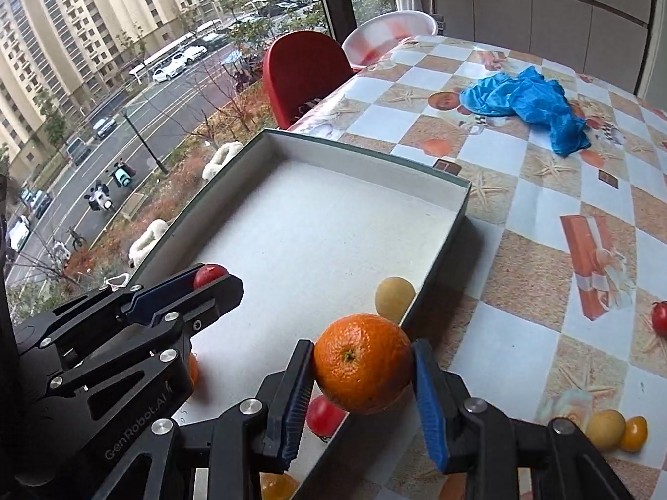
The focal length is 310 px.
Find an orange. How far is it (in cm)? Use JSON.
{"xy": [361, 362], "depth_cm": 9.9}
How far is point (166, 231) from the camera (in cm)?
22.1
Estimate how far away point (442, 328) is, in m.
0.18
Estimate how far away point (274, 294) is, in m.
0.21
